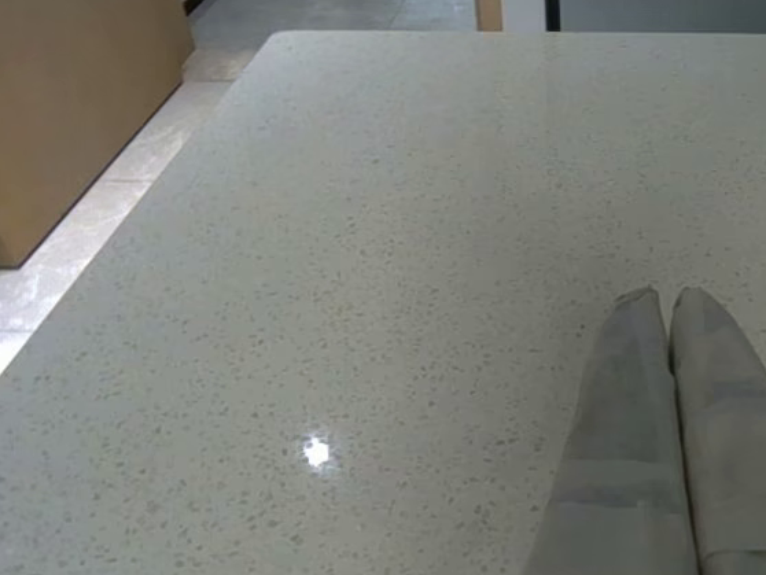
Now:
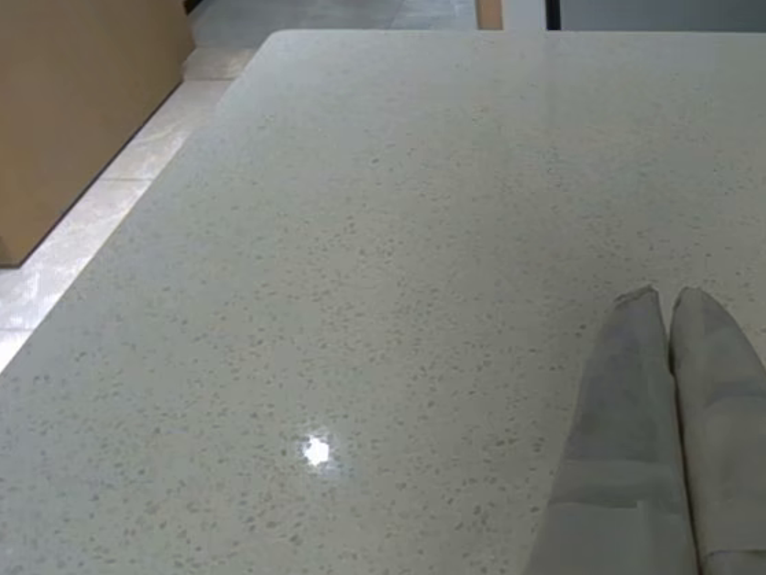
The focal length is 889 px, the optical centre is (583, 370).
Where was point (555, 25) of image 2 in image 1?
[554, 26]
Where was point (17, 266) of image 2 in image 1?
[17, 268]
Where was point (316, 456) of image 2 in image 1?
[317, 455]
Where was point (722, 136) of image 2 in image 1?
[722, 137]
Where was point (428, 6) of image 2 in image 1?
[428, 7]
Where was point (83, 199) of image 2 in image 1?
[82, 200]
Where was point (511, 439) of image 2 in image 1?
[511, 439]
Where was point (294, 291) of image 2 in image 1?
[295, 291]
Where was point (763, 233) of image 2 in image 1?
[763, 234]
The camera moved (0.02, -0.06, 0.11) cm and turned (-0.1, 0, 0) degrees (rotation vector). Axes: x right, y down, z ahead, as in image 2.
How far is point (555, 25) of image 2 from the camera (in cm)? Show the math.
Match in image 1: (554, 26)
Lens distortion: small
Corrected for the turn = (554, 26) rotated by (0.1, 0, 0) degrees = (554, 24)
Parallax in x = 554 - 555 = -1 px, too small to triangulate
Estimated depth ≈ 201.0 cm
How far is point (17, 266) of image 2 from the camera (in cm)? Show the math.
Match in image 1: (17, 268)
Lens distortion: too large to triangulate
Estimated depth ≈ 213.2 cm
